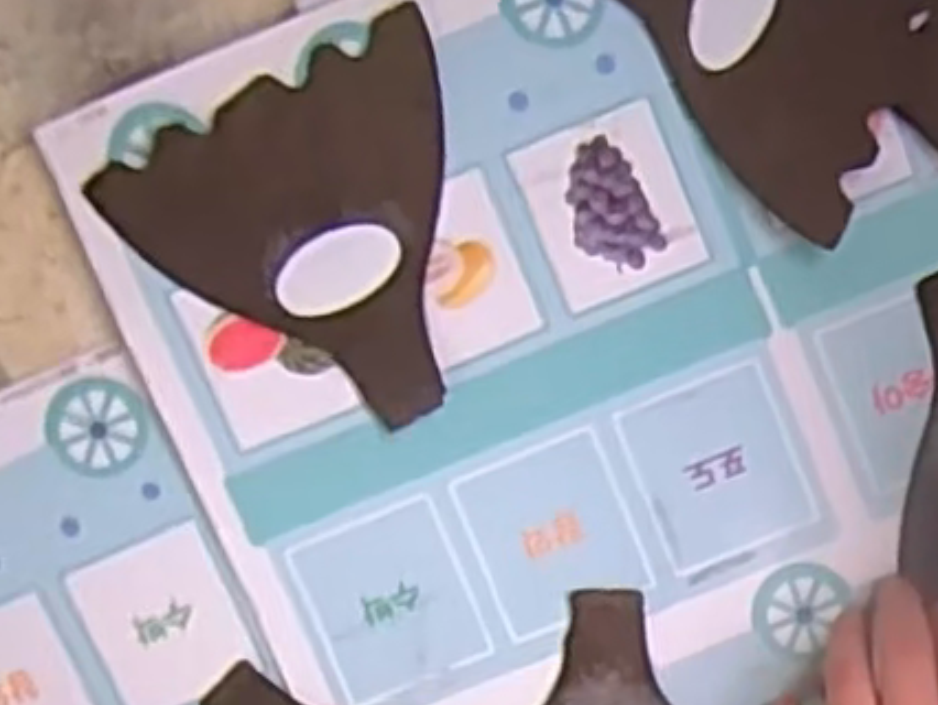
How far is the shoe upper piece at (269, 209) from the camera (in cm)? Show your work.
Edges: (395, 6), (395, 431)
True span ≈ 16.0 cm
Apparent span = 431 - 6 = 425 px
Focal length ≈ 1400 px
Distance = focal length × true span / apparent span = 1400 × 16.0 / 425 = 52.7 cm
